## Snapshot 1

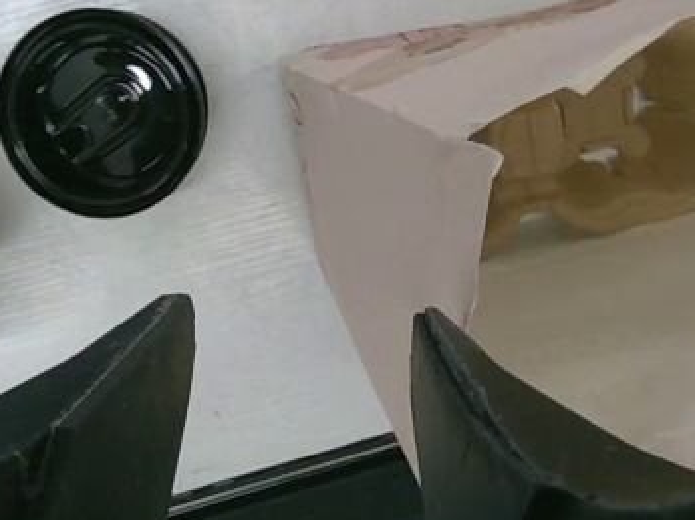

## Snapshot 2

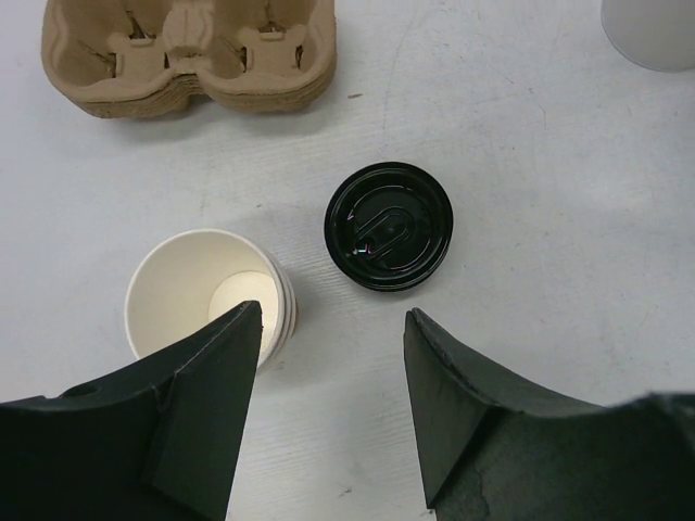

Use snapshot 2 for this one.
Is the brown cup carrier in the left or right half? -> Left.
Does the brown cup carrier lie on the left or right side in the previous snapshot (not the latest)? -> Right.
